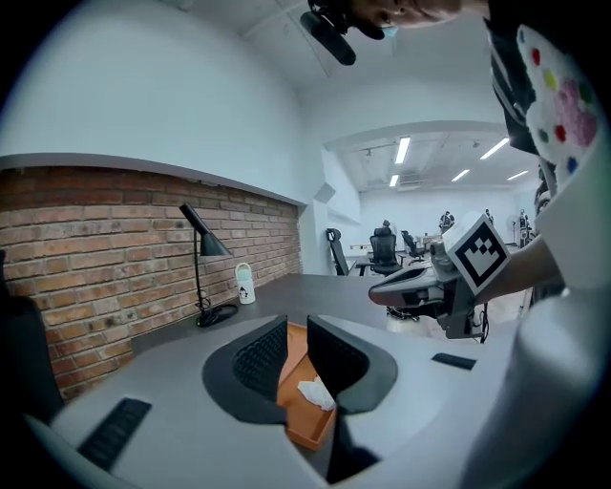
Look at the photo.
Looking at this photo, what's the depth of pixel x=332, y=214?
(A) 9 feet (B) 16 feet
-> A
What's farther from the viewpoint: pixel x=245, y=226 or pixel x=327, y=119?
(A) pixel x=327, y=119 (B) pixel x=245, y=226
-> A
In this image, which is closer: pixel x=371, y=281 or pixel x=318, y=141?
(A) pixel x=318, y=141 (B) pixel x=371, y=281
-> B
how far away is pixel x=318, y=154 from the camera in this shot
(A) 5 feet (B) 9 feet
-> A
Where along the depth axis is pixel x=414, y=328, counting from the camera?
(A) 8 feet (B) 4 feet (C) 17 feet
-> B
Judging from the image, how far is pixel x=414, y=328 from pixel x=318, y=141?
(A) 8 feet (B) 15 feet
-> A
